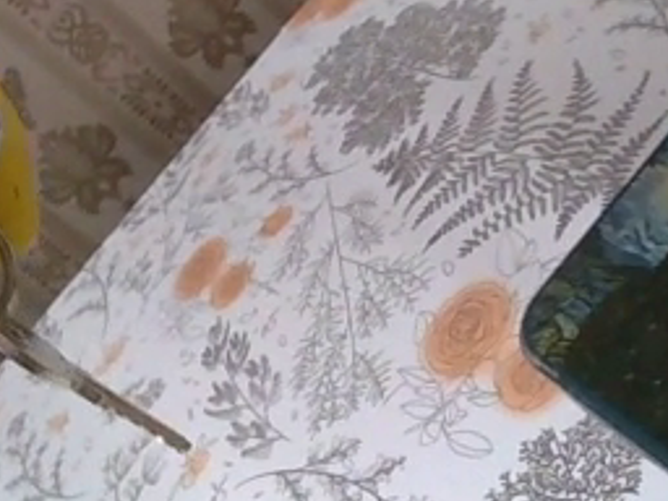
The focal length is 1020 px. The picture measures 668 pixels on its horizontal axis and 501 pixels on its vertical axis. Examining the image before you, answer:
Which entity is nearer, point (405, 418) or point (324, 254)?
point (405, 418)

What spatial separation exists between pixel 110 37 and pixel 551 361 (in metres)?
0.573

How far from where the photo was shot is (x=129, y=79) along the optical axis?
2.424 feet

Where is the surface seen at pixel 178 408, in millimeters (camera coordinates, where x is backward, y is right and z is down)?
(-476, -71, 72)

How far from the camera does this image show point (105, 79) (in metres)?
0.732

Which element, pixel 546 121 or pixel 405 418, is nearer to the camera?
pixel 405 418

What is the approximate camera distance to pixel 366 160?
0.492m

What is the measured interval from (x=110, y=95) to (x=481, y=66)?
0.352 meters

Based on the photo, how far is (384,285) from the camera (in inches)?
16.49

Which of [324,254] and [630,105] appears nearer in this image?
[630,105]

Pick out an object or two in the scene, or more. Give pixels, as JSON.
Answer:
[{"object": "key", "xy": [79, 382]}]

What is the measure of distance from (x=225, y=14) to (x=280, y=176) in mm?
250

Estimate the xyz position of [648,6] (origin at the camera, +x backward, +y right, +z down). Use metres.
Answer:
(-0.408, 0.128, -0.100)

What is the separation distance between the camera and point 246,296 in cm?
49.4

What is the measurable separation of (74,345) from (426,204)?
264mm

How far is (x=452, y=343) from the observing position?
0.368 metres

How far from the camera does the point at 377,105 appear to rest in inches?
20.48

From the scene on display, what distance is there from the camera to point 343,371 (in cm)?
40.5
